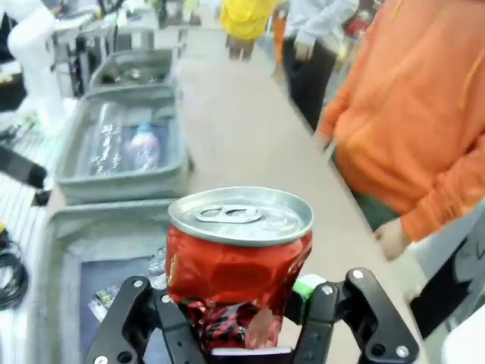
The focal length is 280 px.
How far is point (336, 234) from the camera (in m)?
0.46
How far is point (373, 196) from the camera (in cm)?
60.3
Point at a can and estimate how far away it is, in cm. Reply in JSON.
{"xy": [239, 240], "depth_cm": 10.0}
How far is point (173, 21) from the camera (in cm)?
185.5
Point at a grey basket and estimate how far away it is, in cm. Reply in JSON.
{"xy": [162, 182], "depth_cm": 39.6}
